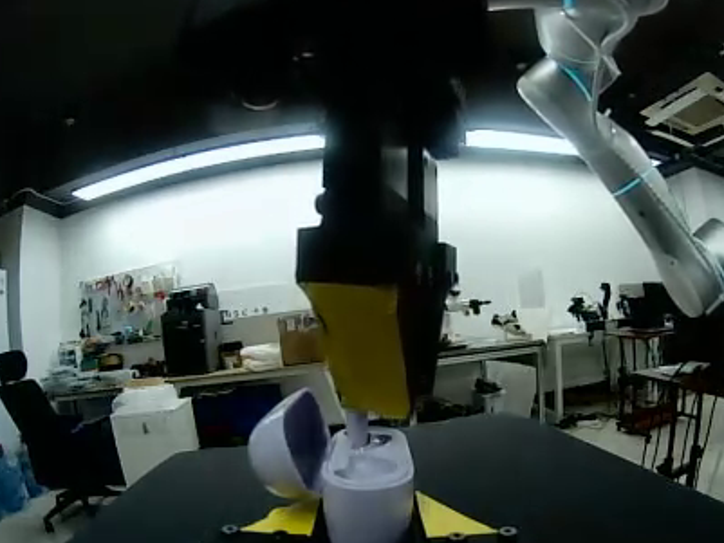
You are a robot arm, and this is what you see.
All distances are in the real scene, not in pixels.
As the crow flies, the point at column 208, row 379 to the point at column 136, row 199 is 2.08 meters.
The direct distance between the point at column 201, row 383 and the point at column 96, row 354 works out to 1.45 meters.
Looking through the camera, the point at column 208, row 379 is about 2.40 meters away.
Looking through the camera, the point at column 96, row 354 is about 2.88 meters away.
From the look of it, the point at column 107, row 210 is 3.23 meters from the camera.
